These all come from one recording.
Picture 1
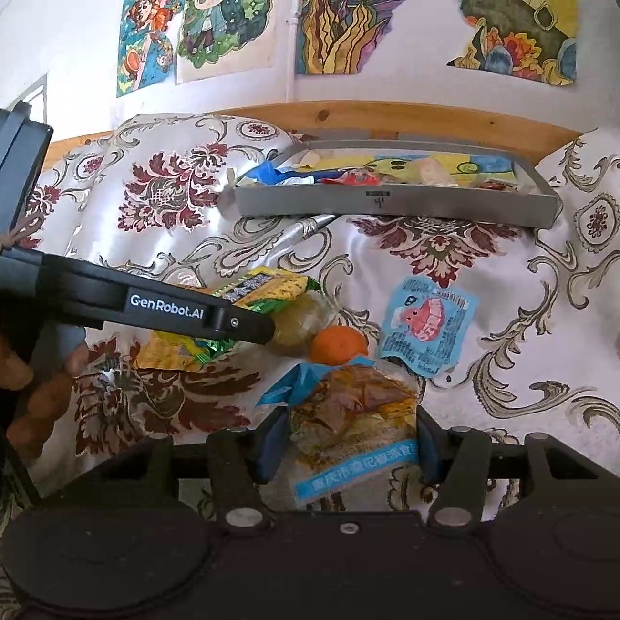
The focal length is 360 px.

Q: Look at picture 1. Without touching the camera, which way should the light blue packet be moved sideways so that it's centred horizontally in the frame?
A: Left
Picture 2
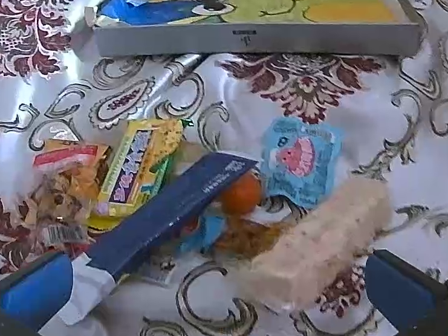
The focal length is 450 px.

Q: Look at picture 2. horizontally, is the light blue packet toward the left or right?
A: Right
